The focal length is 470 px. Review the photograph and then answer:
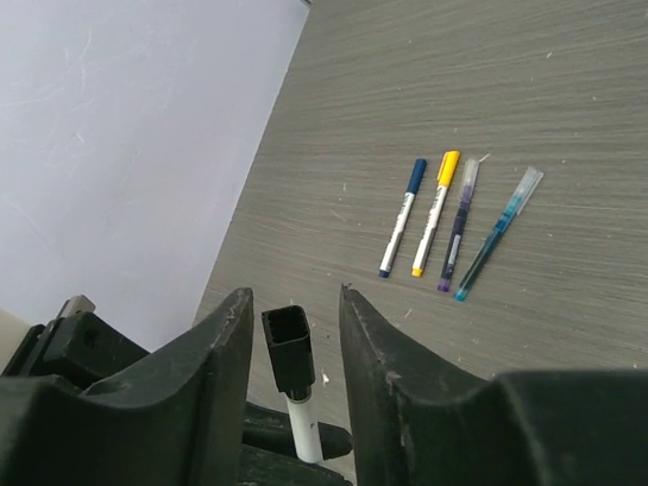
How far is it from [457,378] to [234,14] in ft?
2.79

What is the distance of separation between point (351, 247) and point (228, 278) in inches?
9.96

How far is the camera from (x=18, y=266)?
632mm

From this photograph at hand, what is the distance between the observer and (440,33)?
1.945 ft

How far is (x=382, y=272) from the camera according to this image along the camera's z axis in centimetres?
52.0

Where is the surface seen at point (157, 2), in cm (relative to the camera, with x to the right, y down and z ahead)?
(-26.0, -37.5, 70.7)

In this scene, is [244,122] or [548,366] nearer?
[548,366]

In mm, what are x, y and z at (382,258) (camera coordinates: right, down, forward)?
(66, 17, 537)

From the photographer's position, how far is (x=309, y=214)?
652 mm

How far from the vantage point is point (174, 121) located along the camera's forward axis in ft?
2.47

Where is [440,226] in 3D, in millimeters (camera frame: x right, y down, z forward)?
(122, -18, 497)

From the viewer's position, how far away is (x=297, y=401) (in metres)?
0.15

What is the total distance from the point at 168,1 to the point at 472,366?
2.254ft

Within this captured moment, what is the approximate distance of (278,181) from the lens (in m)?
0.73

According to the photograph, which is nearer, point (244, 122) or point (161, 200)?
point (161, 200)

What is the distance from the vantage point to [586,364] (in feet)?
1.20

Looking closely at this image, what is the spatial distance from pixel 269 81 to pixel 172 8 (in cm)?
20.7

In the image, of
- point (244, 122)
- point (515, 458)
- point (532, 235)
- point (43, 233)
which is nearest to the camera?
point (515, 458)

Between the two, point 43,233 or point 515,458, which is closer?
point 515,458

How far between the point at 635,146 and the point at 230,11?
25.94 inches

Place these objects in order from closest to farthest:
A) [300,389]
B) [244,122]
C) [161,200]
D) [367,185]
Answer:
[300,389] → [367,185] → [161,200] → [244,122]

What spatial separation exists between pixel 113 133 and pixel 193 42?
8.06 inches

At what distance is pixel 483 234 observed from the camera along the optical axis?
46.0 cm
